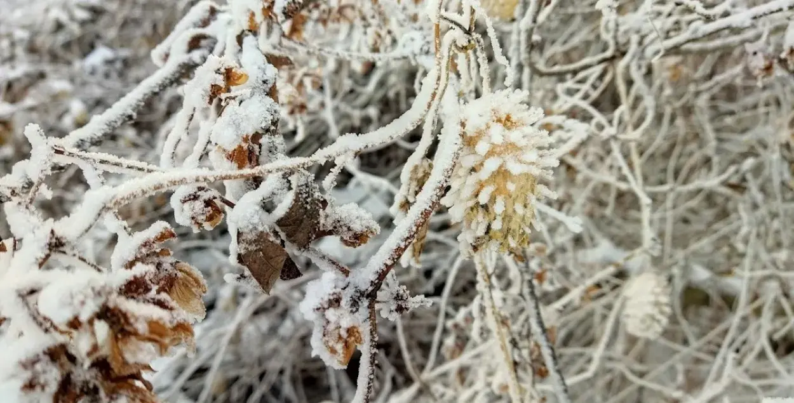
Edge to edge, how wide is the dried seed pod located at [498, 172]? Tell me briefly.
=> My estimate is 2.7 cm.
Quick question, how long is the dried seed pod located at [498, 172]? Tell me briefly.
=> Probably 4.6 cm.
How far into the scene is the dried seed pod located at [498, 172], counting from the camera? Tell me briefly.
=> 20.6 cm from the camera.
